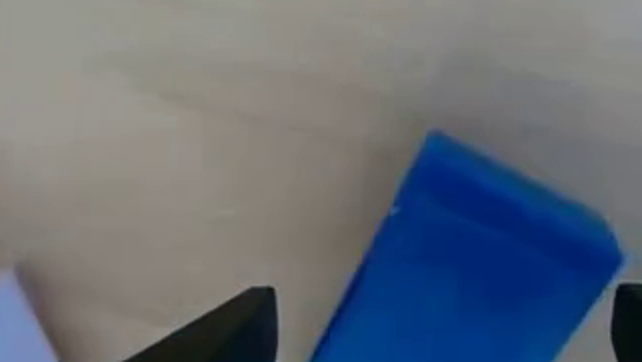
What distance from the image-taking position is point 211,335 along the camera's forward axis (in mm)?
86

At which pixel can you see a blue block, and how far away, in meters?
[447, 319], 0.103 meters

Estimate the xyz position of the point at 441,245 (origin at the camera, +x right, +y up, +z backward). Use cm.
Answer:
(1.9, -1.0, -9.9)

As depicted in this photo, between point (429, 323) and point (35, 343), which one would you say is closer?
point (429, 323)

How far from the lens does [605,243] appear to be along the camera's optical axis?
9.4 cm

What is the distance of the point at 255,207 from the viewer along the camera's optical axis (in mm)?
122

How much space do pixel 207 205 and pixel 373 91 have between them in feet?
0.127

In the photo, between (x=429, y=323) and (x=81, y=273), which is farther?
(x=81, y=273)

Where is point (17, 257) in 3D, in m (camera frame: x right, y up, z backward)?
(-0.062, -0.016, -0.140)

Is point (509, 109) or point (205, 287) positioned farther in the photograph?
point (205, 287)

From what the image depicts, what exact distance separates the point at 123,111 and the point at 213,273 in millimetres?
34

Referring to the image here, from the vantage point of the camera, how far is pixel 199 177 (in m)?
0.123

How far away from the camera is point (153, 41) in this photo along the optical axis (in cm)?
11.8

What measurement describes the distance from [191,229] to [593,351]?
7.9cm

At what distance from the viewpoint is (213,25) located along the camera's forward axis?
11.4 cm

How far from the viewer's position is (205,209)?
0.409ft

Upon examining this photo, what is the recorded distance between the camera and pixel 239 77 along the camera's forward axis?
11.5 cm

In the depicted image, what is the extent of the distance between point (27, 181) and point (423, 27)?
0.271 feet
